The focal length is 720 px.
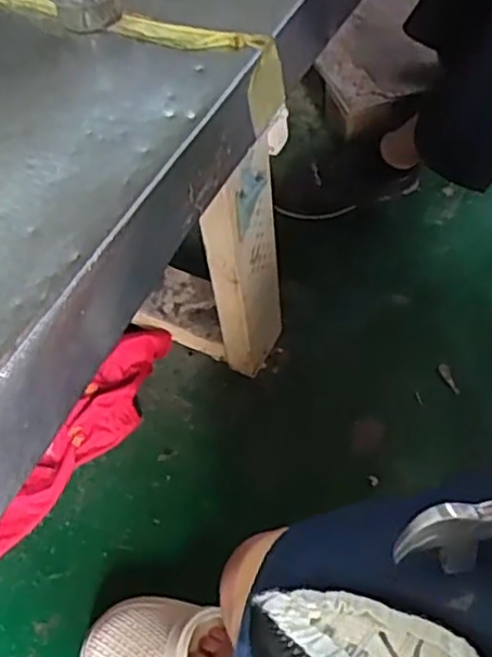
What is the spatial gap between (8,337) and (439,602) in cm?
26.8

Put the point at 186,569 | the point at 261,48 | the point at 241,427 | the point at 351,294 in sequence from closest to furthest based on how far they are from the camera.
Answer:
the point at 261,48 → the point at 186,569 → the point at 241,427 → the point at 351,294

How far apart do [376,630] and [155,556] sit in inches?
25.73

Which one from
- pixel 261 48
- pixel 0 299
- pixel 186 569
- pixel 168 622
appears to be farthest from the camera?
pixel 186 569

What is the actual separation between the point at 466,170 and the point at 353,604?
2.429ft

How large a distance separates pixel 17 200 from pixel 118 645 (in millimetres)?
646

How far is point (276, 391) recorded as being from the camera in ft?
3.627

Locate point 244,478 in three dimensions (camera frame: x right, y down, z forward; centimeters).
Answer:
(-0.3, 21.6, 103.6)

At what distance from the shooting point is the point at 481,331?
1.144 metres

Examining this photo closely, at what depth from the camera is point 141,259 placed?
397 millimetres

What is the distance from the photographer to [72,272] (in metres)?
0.372

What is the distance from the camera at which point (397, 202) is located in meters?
1.298

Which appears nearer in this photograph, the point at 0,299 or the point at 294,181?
the point at 0,299

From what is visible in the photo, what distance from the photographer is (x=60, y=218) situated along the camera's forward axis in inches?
15.47

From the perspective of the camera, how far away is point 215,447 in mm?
1069

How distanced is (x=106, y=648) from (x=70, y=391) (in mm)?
621

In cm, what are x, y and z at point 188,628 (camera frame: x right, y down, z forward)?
(-6.8, 34.9, 83.5)

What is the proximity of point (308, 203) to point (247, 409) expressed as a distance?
0.413m

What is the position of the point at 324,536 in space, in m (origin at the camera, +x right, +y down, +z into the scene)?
(0.049, 0.129, 0.448)

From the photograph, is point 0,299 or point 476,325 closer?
point 0,299

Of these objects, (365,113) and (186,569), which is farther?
(365,113)

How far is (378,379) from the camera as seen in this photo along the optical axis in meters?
1.107

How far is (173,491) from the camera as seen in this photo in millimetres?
1034
